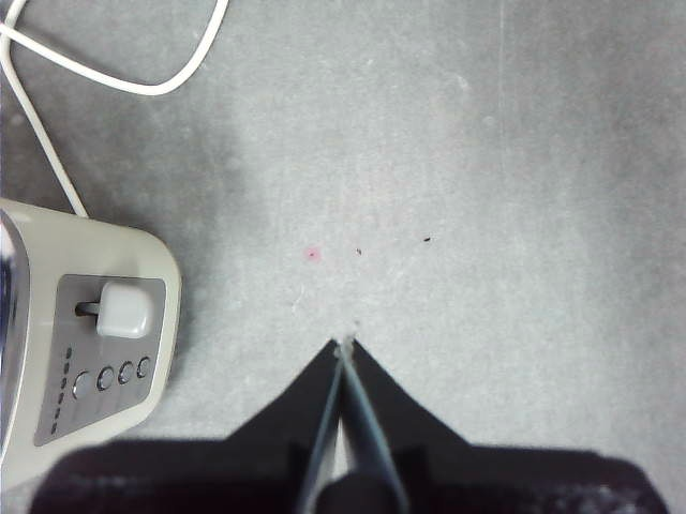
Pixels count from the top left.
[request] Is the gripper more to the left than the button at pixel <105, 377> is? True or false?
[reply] false
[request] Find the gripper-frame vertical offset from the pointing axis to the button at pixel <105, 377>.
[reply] down by 8.9cm
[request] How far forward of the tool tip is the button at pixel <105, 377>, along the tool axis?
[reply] approximately 11.3cm
